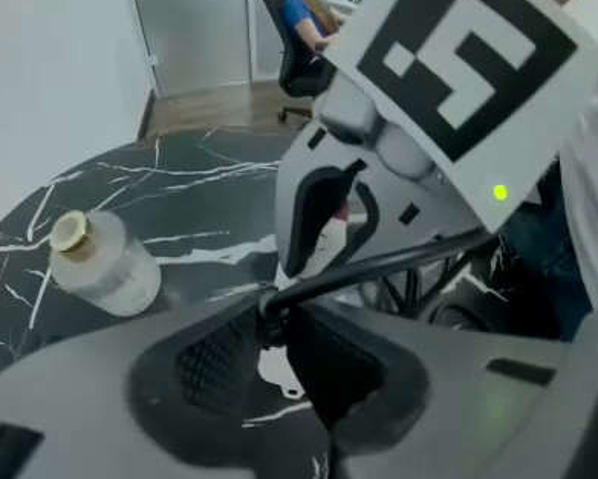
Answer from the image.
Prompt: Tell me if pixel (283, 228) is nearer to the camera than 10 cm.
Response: No.

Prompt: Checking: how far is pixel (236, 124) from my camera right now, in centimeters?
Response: 139.3 cm.

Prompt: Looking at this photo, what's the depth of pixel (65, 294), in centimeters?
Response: 16.5 cm.

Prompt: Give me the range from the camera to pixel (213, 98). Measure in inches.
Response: 60.9 in.

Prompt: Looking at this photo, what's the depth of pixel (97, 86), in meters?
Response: 0.618 m.

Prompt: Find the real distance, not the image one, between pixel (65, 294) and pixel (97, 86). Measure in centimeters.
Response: 104.7 cm.

